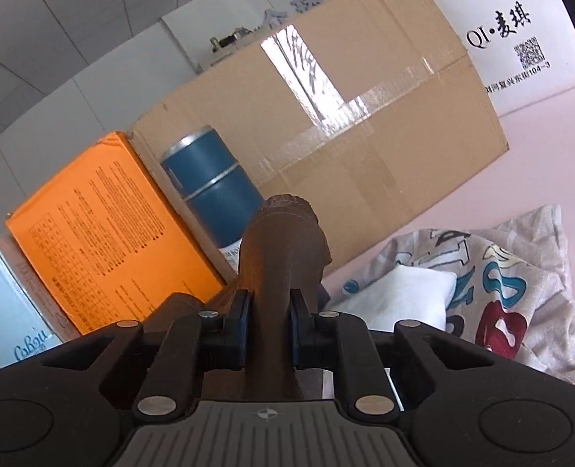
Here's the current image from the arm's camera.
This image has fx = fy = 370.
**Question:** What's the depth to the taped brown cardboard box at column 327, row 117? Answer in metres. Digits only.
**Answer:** 0.392

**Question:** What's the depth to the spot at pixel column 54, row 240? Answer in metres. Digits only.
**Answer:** 0.380

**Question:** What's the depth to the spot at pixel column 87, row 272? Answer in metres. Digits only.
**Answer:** 0.393

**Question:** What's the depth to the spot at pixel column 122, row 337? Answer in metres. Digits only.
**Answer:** 0.079

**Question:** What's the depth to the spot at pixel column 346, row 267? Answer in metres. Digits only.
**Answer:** 0.425

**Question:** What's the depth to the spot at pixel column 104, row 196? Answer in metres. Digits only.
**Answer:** 0.379

